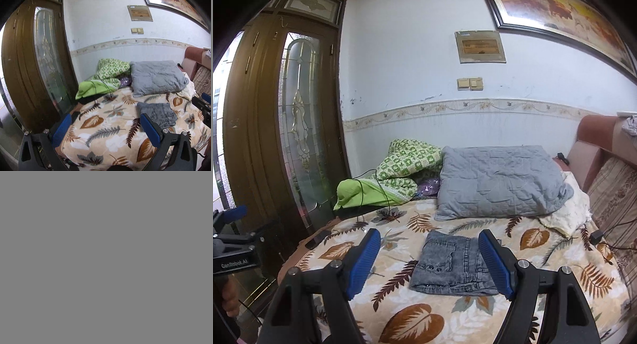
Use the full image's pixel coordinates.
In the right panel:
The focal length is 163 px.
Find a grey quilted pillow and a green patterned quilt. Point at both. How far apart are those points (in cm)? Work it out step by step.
Grey quilted pillow: at (502, 182), depth ≈ 66.8 cm
Green patterned quilt: at (409, 169), depth ≈ 85.1 cm
Difference in the image plane ≈ 43.1 cm
Depth difference = 85.1 - 66.8 = 18.3 cm
Distance = √(difference in the image plane² + depth difference²) = √(43.1² + 18.3²) = 46.8 cm
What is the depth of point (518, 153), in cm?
72.3
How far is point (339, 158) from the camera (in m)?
1.21
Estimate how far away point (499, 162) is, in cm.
73.3
